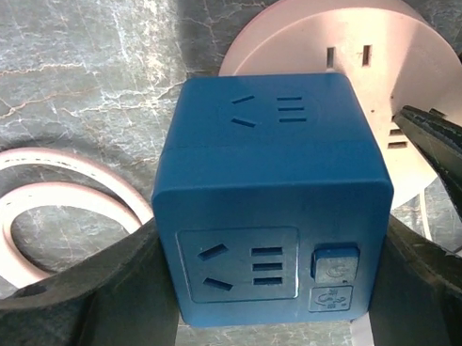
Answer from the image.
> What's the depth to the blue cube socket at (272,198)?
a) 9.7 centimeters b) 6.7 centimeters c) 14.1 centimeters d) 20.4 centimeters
a)
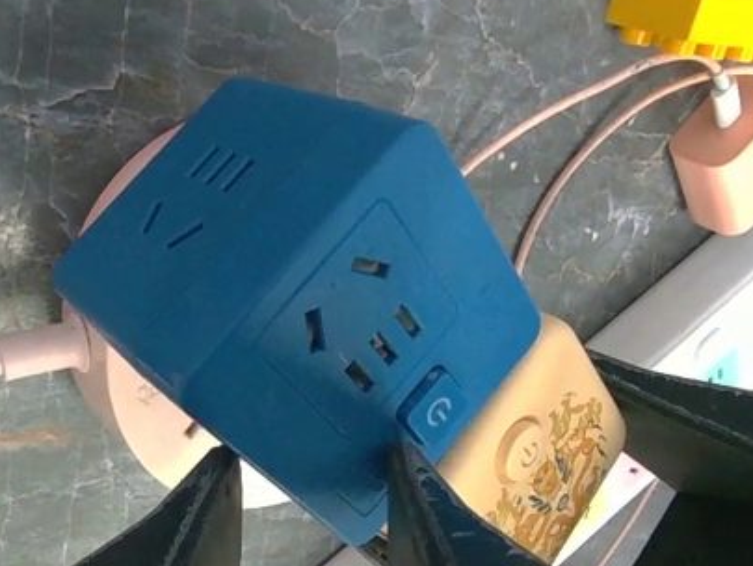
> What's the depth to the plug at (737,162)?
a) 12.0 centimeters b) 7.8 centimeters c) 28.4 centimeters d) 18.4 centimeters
c)
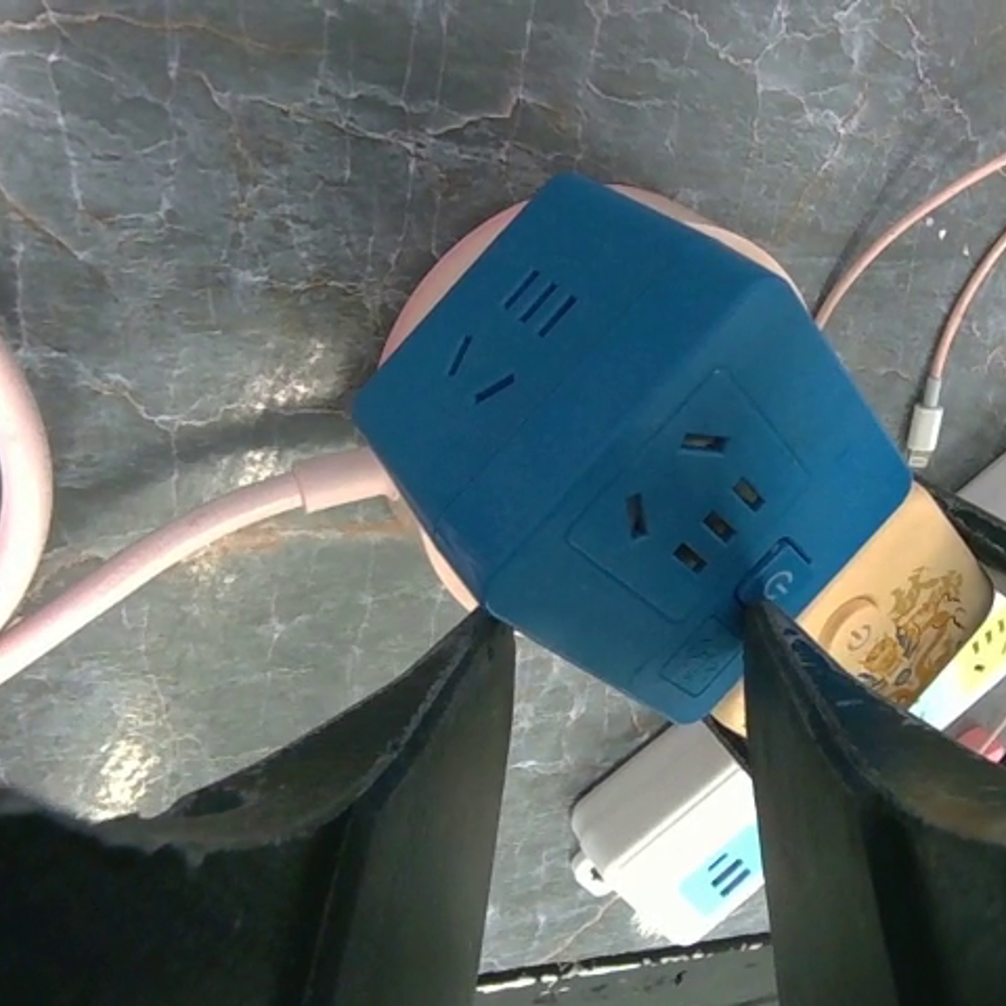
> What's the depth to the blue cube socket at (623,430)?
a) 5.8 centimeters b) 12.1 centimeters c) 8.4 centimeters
b)
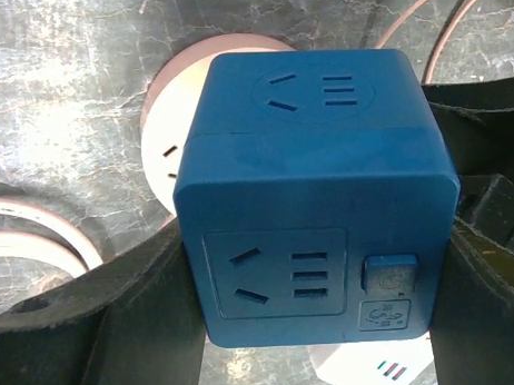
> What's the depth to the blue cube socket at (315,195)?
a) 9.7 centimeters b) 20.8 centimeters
a)
